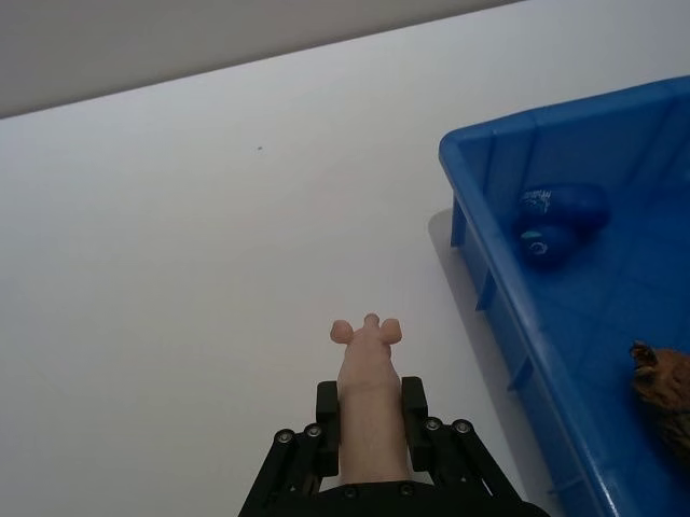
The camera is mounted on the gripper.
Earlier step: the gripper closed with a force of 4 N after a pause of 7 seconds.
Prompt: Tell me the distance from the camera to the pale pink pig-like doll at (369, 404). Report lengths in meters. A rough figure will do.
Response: 0.16 m

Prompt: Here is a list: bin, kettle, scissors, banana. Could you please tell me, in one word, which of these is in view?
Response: Bin

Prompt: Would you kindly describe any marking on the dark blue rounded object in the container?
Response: It has small, pale markings that look like lettering.

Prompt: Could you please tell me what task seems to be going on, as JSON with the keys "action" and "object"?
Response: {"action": "holding or moving", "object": "pale pink animal toy"}

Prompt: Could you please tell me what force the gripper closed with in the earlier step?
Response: The gripper closed with a force of 4 N.

